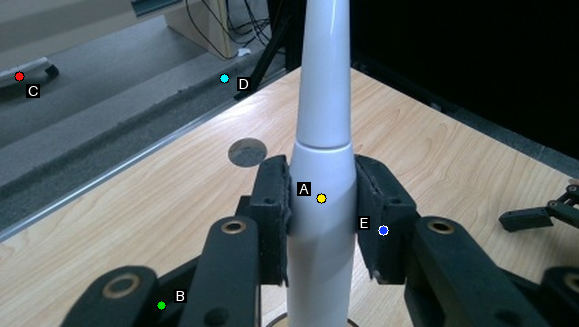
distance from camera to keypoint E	7.7 cm
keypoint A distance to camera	9.1 cm
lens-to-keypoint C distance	132.8 cm
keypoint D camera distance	147.1 cm
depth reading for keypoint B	6.2 cm
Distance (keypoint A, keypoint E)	2.1 cm
